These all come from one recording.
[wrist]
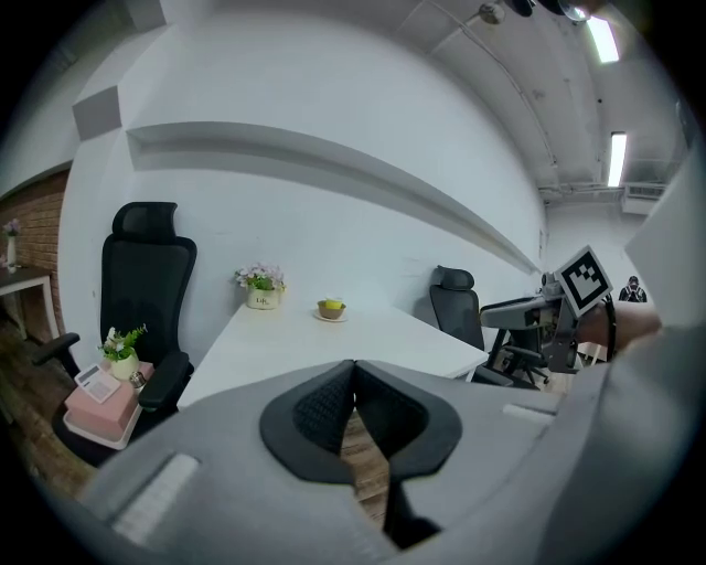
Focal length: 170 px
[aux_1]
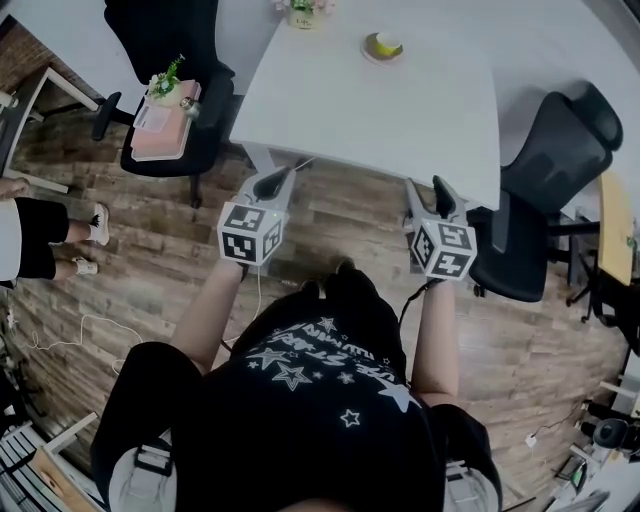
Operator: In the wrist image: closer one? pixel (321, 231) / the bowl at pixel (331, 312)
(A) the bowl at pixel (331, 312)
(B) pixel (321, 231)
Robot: (A) the bowl at pixel (331, 312)
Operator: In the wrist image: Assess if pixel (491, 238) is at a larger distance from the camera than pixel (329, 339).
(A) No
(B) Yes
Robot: (B) Yes
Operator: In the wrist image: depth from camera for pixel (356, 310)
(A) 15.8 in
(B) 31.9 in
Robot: (B) 31.9 in
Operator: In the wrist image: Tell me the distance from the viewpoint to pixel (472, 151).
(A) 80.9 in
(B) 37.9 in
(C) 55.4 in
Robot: (B) 37.9 in
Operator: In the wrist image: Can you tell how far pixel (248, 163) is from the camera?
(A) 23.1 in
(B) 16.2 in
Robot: (A) 23.1 in
